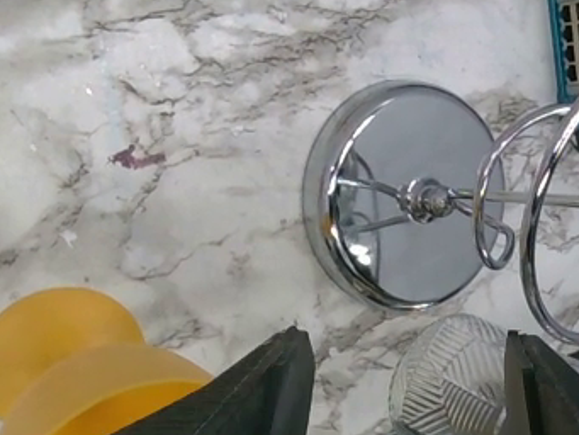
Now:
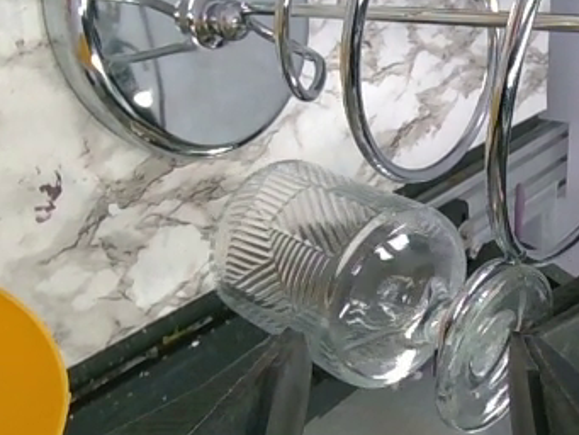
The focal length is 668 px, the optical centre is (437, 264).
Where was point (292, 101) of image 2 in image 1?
[485, 268]
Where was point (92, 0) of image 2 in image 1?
[338, 185]
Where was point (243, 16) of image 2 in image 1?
[449, 198]
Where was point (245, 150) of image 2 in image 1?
[443, 307]
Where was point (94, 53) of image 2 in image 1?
[333, 225]
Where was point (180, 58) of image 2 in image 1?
[398, 228]
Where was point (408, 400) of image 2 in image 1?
out of view
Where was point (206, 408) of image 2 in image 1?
on the gripper
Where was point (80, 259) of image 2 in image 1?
hidden
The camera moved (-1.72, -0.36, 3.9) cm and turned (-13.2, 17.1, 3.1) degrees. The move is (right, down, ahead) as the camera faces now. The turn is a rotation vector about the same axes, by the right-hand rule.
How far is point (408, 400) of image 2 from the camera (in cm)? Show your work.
Match in image 1: out of view, so can't triangulate
Estimated depth ≈ 63.8 cm
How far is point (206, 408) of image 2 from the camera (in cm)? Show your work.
Match in image 1: it moves with the camera, so can't triangulate
Estimated depth ≈ 9.9 cm
